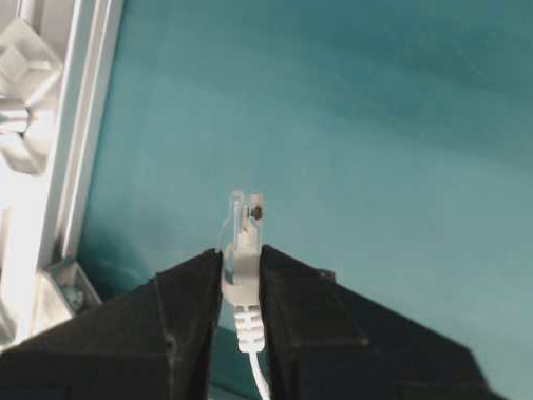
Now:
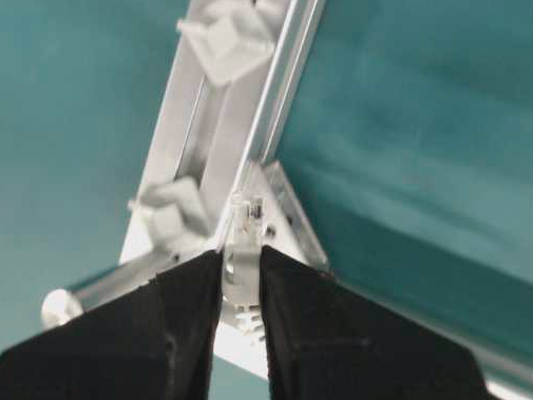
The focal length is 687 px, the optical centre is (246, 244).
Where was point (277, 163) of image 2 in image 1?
[75, 263]
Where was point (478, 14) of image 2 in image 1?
[224, 128]
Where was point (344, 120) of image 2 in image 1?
[131, 222]
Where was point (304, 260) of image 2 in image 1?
hidden
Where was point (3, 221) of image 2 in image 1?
out of view
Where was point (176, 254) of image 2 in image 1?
out of view
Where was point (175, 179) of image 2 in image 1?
out of view
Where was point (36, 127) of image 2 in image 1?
out of view
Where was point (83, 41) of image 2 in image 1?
out of view
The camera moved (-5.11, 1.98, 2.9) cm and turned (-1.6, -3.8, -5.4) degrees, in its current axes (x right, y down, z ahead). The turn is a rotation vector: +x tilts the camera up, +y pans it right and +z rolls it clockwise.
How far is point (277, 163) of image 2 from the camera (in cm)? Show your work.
Same point in image 1: (75, 263)
Lens distortion: small
Without the rotation = (75, 263) rotated by (1.6, 3.8, 5.4) degrees = (123, 230)
Disparity in x = 123 - 277 = -154 px
Pixels from centre = 123 - 246 = -123 px
Depth = (focal length · move right - pixels from centre · move ahead) / disparity = (687 · (-5.11) - (-123) · 2.9) / (-154) = (-3510.57 - (-356.7)) / (-154) = -3153.87 / (-154) = 20.5 cm
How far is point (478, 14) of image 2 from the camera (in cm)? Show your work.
Same point in image 1: (224, 128)
Lens distortion: small
Without the rotation = (224, 128) rotated by (1.6, 3.8, 5.4) degrees = (282, 109)
Disparity in x = 282 - 478 = -196 px
Pixels from centre = 282 - 246 = 36 px
Depth = (focal length · move right - pixels from centre · move ahead) / disparity = (687 · (-5.11) - 36 · 2.9) / (-196) = (-3510.57 - 104.4) / (-196) = -3614.97 / (-196) = 18.4 cm
